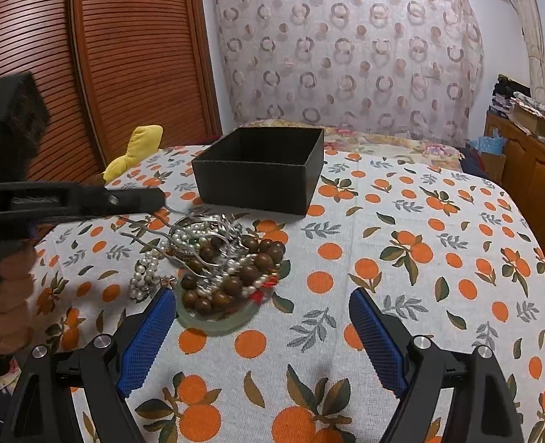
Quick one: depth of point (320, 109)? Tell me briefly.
Measured from the camera, point (320, 109) is 6 feet away.

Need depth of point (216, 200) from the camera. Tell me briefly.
Seen from the camera, point (216, 200) lies at a depth of 1 foot.

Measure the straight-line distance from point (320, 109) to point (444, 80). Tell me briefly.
Measured in 3D, the distance from point (320, 109) to point (444, 80) is 4 feet.

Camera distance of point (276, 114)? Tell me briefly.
Along the camera's viewing axis, point (276, 114) is 7 feet out.

